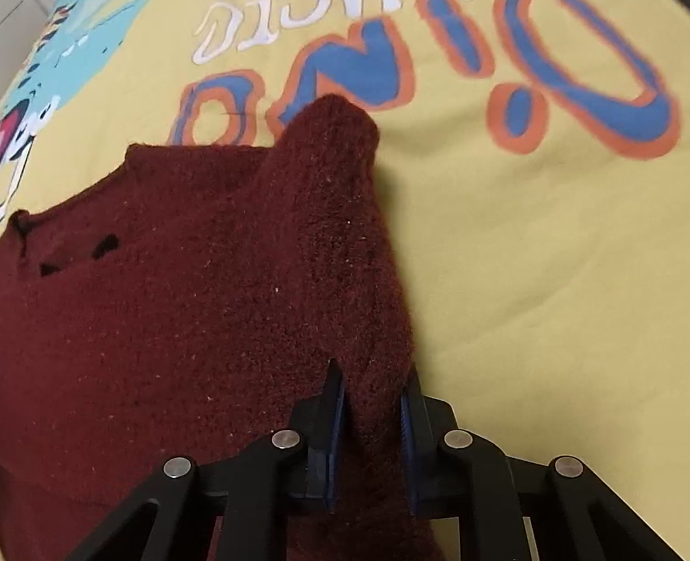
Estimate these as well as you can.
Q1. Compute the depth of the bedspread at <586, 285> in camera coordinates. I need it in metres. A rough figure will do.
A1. About 0.13 m from the camera.

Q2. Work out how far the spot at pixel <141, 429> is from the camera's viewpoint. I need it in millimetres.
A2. Depth: 148 mm.

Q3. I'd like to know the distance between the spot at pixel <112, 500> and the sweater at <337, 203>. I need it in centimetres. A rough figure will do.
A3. ~20 cm

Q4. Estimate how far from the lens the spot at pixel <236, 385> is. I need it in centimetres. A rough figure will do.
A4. The depth is 14 cm.

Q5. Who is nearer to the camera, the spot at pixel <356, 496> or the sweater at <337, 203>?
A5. The nearer one is the spot at pixel <356, 496>.

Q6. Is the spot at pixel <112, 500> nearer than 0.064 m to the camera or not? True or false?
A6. False.

